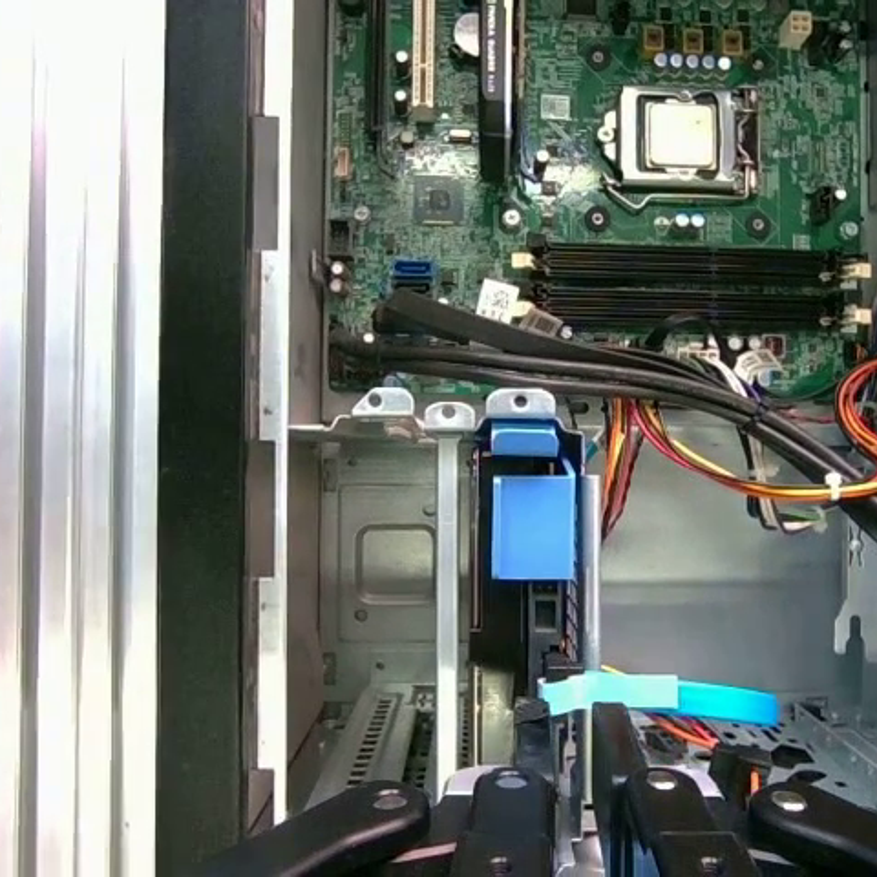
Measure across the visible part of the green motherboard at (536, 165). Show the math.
Actual span ≈ 24.8 cm
Edges: (327, 165), (861, 165)
Span in the image = 861 − 327 = 534 px
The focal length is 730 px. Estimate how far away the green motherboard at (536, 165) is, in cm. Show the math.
Depth = focal length × actual span ÷ span in the image = 730 × 24.8 ÷ 534 = 33.9 cm
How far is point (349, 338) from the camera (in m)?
0.29
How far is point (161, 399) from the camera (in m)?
0.16
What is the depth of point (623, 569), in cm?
34.3
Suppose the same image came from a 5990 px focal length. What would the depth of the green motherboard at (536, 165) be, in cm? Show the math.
Depth = focal length × actual span ÷ span in the image = 5990 × 24.8 ÷ 534 = 278.2 cm
